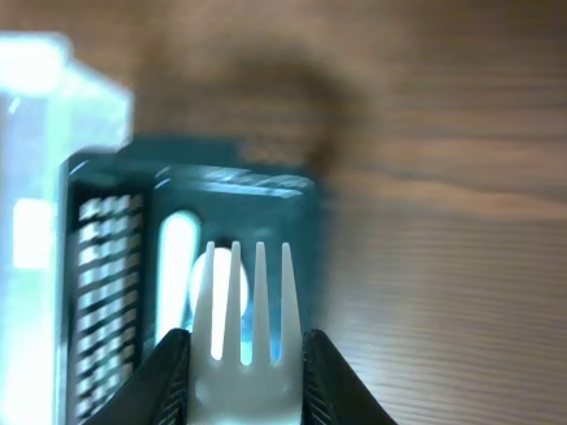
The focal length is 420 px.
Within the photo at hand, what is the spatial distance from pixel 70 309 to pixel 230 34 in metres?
0.19

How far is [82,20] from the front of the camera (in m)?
0.27

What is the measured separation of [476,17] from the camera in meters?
0.25

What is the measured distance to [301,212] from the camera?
26.6cm

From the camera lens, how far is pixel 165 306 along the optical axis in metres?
0.27

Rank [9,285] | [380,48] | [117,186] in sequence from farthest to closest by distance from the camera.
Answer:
[9,285] → [380,48] → [117,186]

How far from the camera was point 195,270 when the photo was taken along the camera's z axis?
265mm

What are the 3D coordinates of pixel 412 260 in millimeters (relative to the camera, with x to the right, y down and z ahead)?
(78, 29, 265)

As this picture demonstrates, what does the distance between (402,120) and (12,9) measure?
27.7 cm

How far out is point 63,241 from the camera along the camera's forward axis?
19.2 cm

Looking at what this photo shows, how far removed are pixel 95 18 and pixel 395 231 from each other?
9.52 inches

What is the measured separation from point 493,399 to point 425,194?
5.15 inches

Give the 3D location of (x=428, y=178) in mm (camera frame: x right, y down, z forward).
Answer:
(85, -20, 259)

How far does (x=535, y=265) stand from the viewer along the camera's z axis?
257 millimetres

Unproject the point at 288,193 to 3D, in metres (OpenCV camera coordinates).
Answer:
(0.002, -0.012, 0.265)

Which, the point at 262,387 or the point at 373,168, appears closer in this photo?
the point at 262,387

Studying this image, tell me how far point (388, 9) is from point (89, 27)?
0.19 metres

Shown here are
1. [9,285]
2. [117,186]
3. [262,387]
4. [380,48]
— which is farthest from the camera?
[9,285]

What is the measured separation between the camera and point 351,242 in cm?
26.8

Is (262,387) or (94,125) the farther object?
(94,125)

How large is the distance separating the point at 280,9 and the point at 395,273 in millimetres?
177

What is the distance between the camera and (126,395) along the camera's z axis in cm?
6.4

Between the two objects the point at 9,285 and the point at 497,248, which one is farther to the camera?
the point at 9,285
